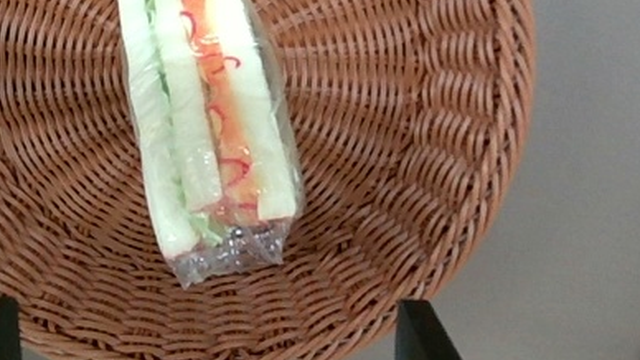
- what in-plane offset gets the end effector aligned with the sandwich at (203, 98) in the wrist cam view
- left by 0.7 centimeters, then up by 4.4 centimeters
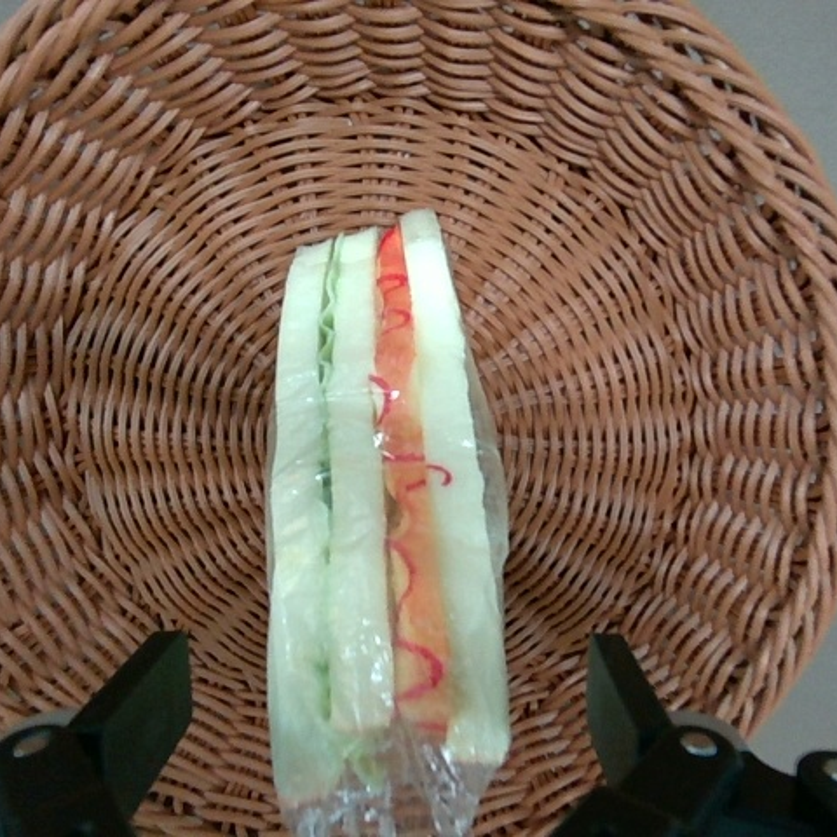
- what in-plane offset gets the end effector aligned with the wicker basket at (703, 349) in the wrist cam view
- right by 9.8 centimeters, then up by 6.7 centimeters
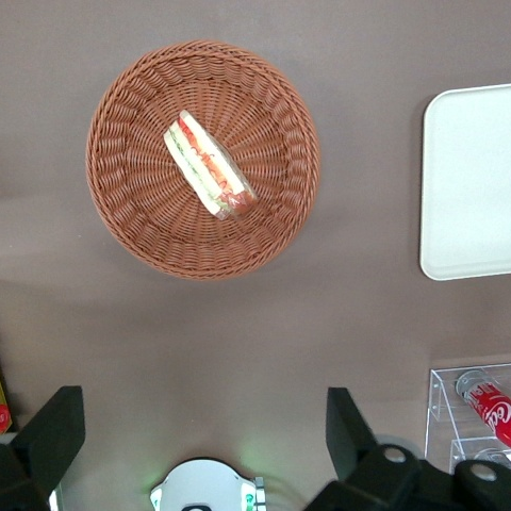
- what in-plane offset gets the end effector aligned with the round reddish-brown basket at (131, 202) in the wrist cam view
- left by 13.3 centimeters, then up by 6.4 centimeters
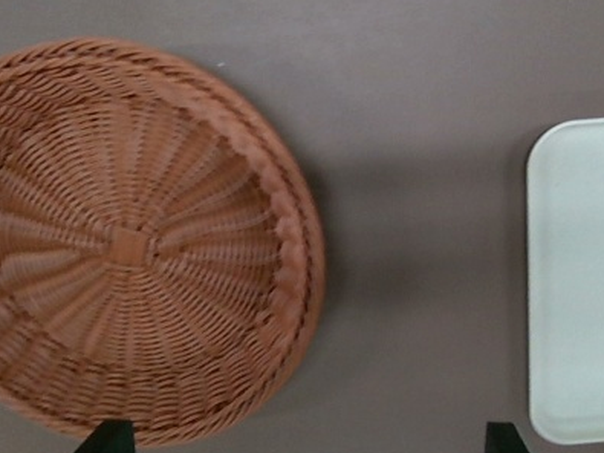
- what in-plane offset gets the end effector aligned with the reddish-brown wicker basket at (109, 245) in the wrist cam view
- left by 17.4 centimeters, then up by 0.0 centimeters
